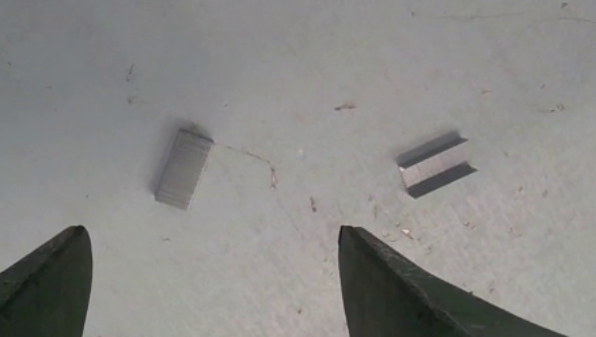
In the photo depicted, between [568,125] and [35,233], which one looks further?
[568,125]

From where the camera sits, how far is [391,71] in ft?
0.706

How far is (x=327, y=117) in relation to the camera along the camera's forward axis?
213 mm

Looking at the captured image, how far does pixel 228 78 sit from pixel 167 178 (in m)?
0.041

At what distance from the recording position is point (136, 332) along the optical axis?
213mm

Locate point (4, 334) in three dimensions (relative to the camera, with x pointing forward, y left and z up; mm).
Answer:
(83, 44, -25)

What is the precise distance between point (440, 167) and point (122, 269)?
0.124 meters

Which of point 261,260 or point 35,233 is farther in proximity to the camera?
point 261,260

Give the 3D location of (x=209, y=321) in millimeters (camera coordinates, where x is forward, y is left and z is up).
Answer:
(219, 34, -58)

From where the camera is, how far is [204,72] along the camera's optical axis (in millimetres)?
199

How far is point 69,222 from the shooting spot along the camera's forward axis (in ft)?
0.651

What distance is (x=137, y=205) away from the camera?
8.00 inches

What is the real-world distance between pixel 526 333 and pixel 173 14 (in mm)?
150

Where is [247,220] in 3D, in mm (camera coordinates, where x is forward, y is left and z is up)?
(214, 19, -19)

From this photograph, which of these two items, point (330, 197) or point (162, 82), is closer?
point (162, 82)

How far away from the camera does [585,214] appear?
0.247 metres

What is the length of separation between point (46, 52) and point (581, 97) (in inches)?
7.73

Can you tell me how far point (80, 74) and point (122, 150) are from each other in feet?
0.097

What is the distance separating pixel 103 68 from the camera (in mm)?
191

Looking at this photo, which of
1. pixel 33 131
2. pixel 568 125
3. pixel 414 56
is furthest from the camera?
pixel 568 125

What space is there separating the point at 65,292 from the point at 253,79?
10.9 cm

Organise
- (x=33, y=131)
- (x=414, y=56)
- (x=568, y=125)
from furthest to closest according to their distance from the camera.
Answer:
(x=568, y=125), (x=414, y=56), (x=33, y=131)

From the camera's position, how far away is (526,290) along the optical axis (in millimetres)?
248
